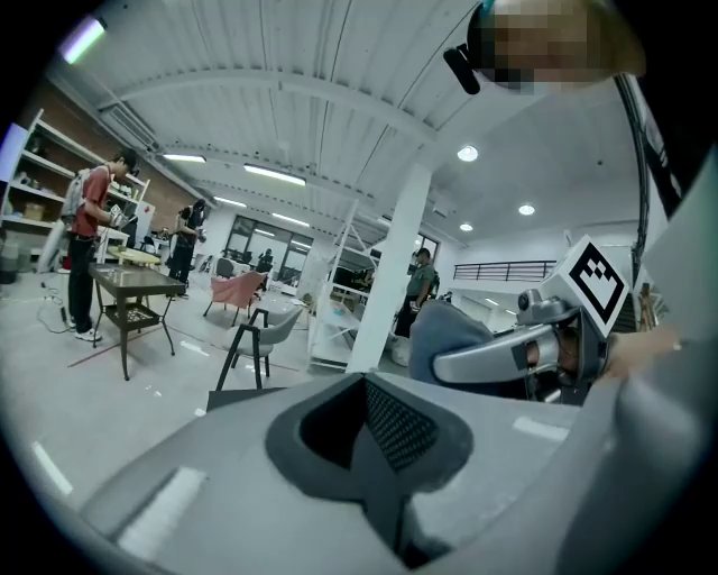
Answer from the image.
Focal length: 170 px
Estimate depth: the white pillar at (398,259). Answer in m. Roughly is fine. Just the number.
1.71

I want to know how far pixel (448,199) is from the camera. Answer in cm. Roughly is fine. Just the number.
553

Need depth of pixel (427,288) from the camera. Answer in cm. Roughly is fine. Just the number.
241

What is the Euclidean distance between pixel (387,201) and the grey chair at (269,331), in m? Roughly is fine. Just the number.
3.07

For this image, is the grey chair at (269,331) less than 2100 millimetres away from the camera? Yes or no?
Yes

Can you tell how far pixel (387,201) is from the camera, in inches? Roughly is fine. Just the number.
120

